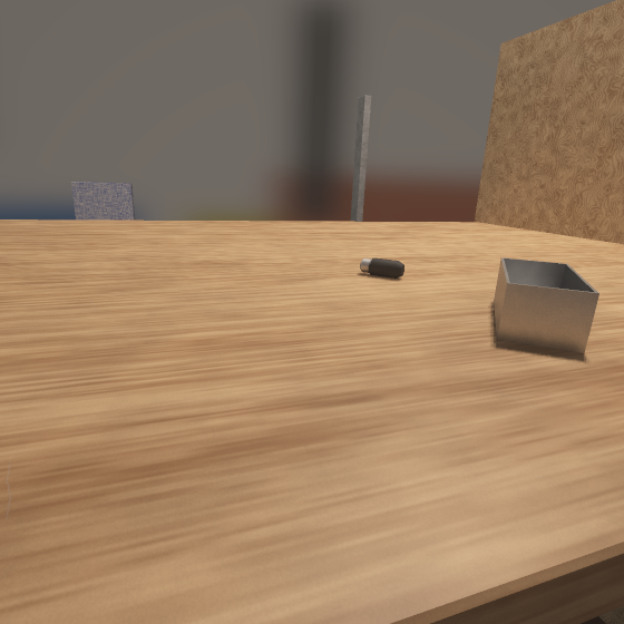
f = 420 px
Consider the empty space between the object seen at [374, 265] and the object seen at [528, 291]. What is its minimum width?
Around 10.7 cm.
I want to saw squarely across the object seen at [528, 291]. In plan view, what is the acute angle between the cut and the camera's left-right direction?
Around 21°.
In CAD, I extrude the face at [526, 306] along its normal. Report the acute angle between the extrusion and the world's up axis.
Around 90°.
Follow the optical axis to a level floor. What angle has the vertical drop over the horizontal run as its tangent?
Around 17°.
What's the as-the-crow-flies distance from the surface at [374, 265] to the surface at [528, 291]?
Around 21.8 cm.
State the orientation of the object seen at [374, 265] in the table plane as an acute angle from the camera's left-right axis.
Around 27°.
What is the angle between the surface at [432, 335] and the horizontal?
Around 0°.
